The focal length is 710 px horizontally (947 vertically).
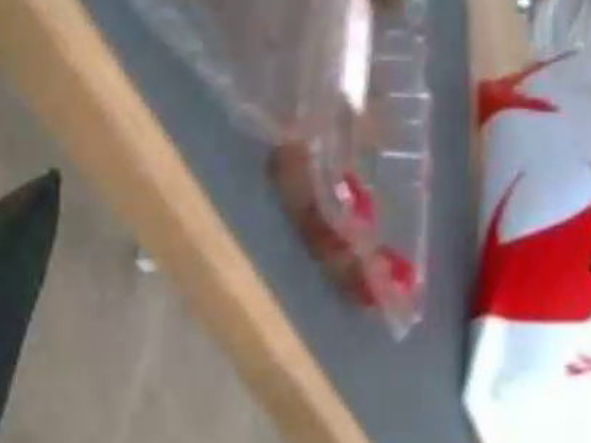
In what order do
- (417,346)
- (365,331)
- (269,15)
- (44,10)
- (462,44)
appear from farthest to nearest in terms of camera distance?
(462,44), (417,346), (365,331), (269,15), (44,10)

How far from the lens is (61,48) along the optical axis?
185 mm

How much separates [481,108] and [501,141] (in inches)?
2.80

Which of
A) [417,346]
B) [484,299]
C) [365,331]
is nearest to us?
[365,331]

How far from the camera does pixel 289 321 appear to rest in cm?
26.6

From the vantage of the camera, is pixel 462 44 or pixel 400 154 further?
pixel 462 44

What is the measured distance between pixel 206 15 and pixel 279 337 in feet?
0.293

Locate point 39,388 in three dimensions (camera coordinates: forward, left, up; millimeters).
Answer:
(1121, 410, -200)

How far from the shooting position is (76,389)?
3.921ft

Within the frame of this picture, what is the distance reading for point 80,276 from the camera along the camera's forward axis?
1.239m

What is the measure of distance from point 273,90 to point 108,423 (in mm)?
1091

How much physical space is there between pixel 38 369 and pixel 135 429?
24.9 cm

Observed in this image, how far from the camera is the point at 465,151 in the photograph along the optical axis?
557 mm

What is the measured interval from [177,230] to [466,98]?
41.6cm

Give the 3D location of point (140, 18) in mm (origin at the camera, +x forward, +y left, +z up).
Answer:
(212, 47, 46)

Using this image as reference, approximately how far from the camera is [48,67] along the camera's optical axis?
0.188 metres

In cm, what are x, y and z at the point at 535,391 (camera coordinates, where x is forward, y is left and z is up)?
(43.7, -14.6, -7.7)

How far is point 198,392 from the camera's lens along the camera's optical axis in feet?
4.967

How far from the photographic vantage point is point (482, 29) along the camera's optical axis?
703 mm

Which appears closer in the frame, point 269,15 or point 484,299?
point 269,15

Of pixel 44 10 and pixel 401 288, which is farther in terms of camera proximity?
pixel 401 288

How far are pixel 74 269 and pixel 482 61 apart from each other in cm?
80.1

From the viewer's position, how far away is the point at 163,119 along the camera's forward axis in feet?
0.707
